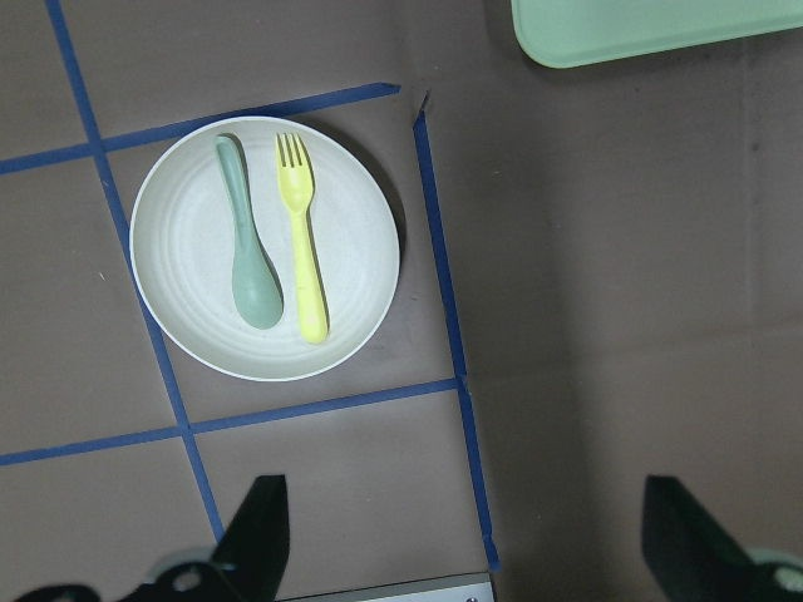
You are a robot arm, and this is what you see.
**Question:** Of two statements, 'the plate near (182, 222) is left of the centre' and 'the plate near (182, 222) is right of the centre', which is false, the first or the second?
**Answer:** The second.

**Question:** After turning the picture upside down, would the fork near (294, 172) end up nearer the bottom edge than the spoon near (257, 295)?
**Answer:** Yes.

**Question:** To put the plate near (182, 222) dead centre, is aiming the camera a bit more to the left the correct fix?
**Answer:** Yes.

**Question:** Working up from the photo's lower edge, would the spoon near (257, 295) be met sooner than the fork near (294, 172)?
**Answer:** Yes.

